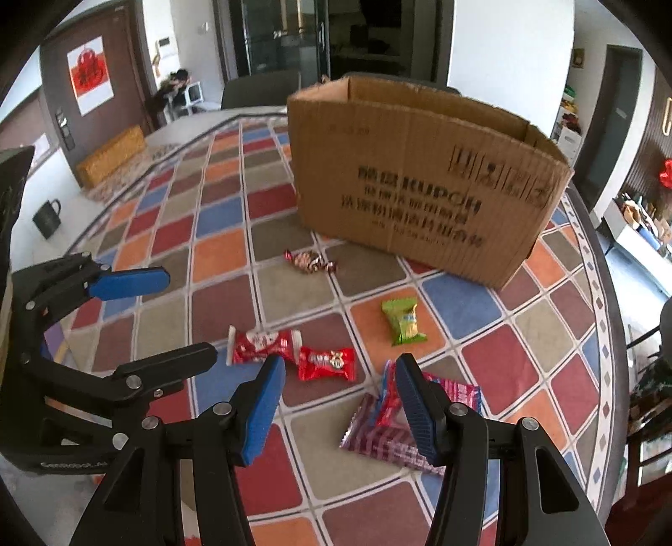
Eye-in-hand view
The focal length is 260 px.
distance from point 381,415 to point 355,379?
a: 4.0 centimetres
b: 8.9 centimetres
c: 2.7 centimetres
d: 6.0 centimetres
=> a
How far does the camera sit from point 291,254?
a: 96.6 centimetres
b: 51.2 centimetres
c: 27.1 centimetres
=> c
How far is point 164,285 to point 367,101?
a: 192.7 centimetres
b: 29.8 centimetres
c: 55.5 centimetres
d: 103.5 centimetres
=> b
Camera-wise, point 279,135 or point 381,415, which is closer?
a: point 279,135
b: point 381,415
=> b
